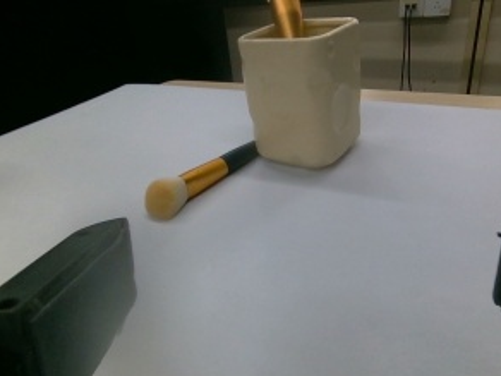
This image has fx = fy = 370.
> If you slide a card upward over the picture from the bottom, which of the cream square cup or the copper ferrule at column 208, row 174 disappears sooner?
The copper ferrule
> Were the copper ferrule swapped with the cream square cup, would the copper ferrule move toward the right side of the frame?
Yes
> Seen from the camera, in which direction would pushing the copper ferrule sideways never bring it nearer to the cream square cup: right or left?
Left
